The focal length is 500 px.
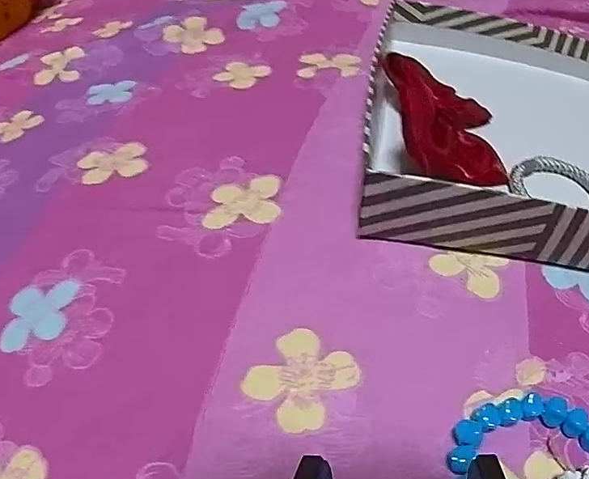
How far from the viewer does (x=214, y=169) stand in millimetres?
256

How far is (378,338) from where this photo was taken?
7.13 inches

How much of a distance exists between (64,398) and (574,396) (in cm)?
19.5

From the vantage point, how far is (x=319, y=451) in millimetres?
151

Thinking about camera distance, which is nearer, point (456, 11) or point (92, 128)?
point (92, 128)

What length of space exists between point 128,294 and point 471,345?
0.141 meters

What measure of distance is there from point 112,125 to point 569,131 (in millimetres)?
289

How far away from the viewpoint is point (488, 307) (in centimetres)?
19.0

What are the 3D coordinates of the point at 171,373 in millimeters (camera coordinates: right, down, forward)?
(-46, 47, 174)

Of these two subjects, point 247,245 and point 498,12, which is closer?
point 247,245

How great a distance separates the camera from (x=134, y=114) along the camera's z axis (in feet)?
0.988

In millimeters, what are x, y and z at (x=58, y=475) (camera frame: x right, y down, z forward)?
(-88, 76, 148)

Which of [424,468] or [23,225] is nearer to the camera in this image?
[424,468]

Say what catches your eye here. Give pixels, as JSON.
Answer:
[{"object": "blue bead bracelet", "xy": [544, 430]}]

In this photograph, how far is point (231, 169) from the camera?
0.255 m

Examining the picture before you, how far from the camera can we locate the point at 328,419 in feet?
0.522

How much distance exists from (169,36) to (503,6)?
0.317m

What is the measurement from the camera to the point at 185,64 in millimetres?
345
